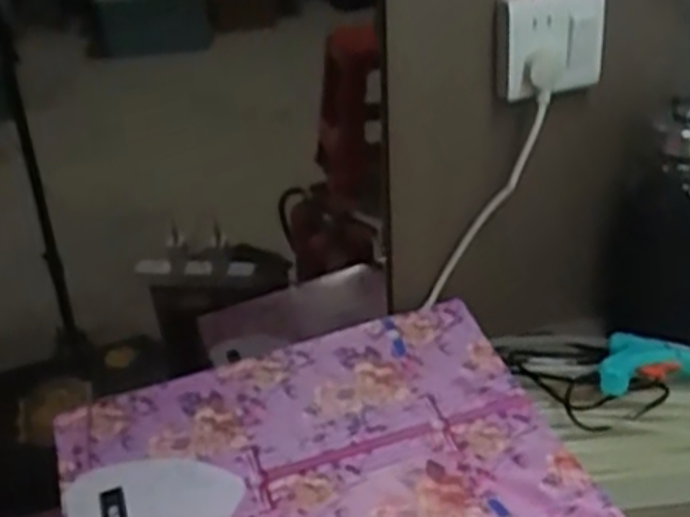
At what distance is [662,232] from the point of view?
80.7 centimetres

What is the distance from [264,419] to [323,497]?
10.4 cm

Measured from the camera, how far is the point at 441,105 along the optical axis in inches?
30.71

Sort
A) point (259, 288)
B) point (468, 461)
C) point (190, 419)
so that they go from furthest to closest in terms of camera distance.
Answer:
point (259, 288)
point (190, 419)
point (468, 461)

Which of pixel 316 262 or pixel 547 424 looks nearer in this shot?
pixel 547 424

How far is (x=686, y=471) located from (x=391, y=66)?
41.8 centimetres

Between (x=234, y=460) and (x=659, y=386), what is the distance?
14.85 inches

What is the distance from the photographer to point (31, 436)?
1.53 meters

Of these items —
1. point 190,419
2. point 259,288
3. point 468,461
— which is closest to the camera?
point 468,461

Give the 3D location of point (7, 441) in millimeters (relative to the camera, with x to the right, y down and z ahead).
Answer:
(-597, 324, 1544)

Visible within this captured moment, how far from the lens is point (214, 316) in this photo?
1724mm

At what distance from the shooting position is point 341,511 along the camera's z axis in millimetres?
672

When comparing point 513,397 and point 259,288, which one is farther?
point 259,288

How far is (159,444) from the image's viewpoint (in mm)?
748

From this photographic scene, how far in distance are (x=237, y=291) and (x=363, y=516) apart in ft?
3.88

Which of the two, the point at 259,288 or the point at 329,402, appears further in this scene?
the point at 259,288

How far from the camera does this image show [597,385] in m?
0.78

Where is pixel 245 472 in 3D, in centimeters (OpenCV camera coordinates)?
(-8.1, 17.4, 71.5)

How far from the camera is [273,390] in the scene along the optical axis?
2.606 ft

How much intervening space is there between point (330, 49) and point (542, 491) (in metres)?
1.96

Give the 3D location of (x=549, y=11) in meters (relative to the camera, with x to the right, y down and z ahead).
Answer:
(0.166, -0.202, 0.728)

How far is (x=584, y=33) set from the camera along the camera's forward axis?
2.438ft

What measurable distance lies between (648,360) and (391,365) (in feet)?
0.74
